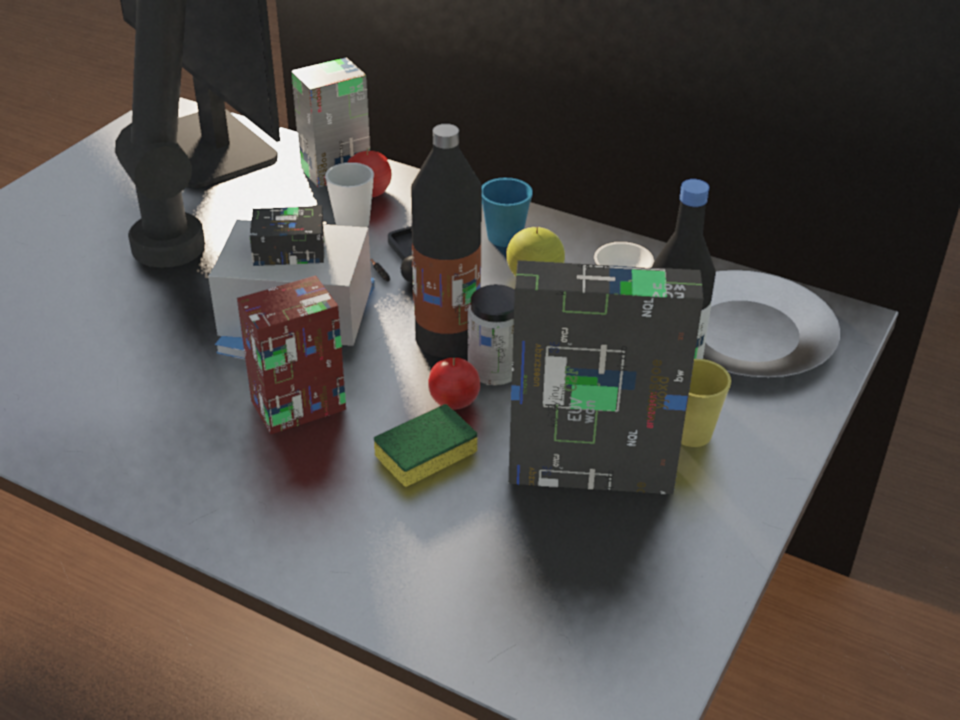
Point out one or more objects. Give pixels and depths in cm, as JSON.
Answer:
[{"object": "sponge", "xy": [425, 444], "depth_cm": 144.9}]

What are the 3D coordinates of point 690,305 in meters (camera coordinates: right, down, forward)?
(0.215, -0.056, 1.260)

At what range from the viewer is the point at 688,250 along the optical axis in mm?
1418

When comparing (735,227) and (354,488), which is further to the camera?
(735,227)

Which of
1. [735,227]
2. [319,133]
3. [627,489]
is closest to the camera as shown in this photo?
[627,489]

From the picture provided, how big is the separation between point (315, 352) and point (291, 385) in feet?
0.167

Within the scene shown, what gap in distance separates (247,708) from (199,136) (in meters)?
1.037

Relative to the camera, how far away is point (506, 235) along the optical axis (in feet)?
5.945

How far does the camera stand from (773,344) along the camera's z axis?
64.81 inches

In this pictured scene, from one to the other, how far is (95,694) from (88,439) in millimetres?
983

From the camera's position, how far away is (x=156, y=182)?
169.4 centimetres

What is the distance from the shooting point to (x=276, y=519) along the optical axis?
1395 millimetres

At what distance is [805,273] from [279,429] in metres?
1.086

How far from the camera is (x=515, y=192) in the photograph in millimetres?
1833

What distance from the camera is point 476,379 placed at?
1521 millimetres

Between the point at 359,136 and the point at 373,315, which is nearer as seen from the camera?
the point at 373,315

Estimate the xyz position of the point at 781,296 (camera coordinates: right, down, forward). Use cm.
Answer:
(42.0, -8.9, 171.9)

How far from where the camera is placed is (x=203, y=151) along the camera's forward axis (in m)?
2.019
